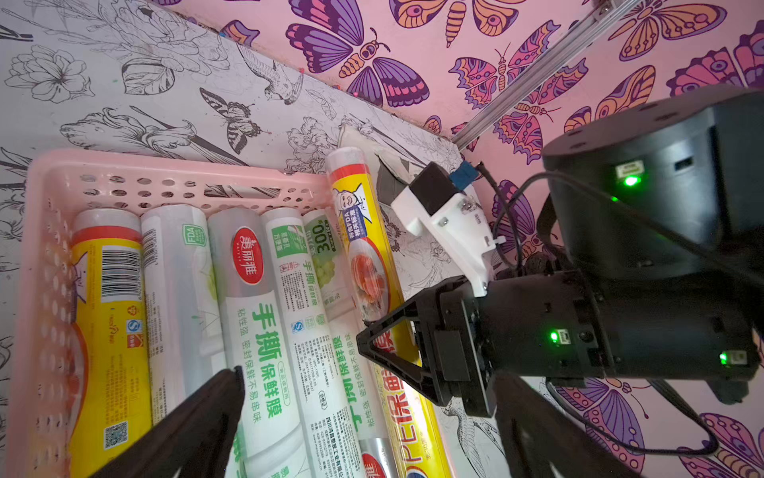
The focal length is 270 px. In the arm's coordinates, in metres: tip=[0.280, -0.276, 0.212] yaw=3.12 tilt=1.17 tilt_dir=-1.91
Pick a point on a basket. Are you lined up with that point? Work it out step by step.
Basket: pixel (75, 180)
Going straight down, the gripper lands at: (250, 409)
Error right in the picture ≈ -0.149 m
Error up in the picture ≈ 0.118 m
Picture right, in the arm's axes = (cos(yaw), sin(yaw)) = (cos(3.12), sin(3.12)) = (-1.000, 0.022)
Picture up, in the arm's axes = (-sin(yaw), cos(yaw)) = (-0.022, -1.000)
Move = error right × picture right + error up × picture up = -0.149 × (-1.000, 0.022) + 0.118 × (-0.022, -1.000) = (0.146, -0.121) m
Goal = tip + move = (0.280, -0.276) + (0.146, -0.121) = (0.426, -0.397) m
Length of the move = √(0.146² + (-0.121)²) = 0.190 m
Lined up (within 0.02 m)? 0.190 ≥ 0.02, so no
